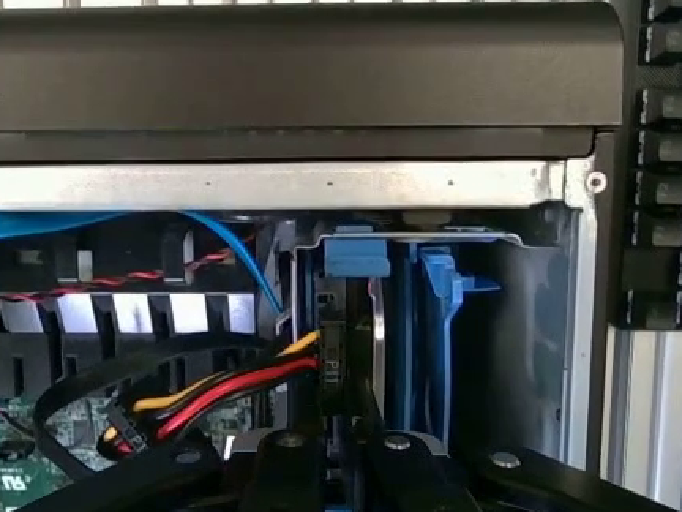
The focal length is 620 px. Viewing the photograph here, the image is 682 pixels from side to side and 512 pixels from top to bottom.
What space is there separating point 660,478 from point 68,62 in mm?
360

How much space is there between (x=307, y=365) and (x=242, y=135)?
0.215 feet

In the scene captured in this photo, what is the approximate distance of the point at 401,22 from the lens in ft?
0.47

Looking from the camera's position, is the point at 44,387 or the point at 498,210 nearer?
the point at 498,210

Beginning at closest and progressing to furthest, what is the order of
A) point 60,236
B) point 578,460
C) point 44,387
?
point 578,460 → point 60,236 → point 44,387

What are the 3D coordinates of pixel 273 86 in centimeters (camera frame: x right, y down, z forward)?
(-1.5, -3.8, 13.8)

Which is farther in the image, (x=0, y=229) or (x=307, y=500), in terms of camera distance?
(x=0, y=229)

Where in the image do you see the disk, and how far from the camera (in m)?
[374, 361], 0.170 m

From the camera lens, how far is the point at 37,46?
134 mm

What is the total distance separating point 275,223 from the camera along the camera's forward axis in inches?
8.02

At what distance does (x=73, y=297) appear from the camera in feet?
0.70

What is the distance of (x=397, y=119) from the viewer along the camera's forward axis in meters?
0.14

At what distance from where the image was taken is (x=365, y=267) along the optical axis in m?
0.16

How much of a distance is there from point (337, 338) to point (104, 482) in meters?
0.08

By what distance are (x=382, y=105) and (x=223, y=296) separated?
104mm

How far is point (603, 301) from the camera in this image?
155mm

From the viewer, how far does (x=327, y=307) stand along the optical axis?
0.17 meters

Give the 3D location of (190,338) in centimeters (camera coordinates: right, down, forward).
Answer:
(-5.3, 2.9, 21.5)
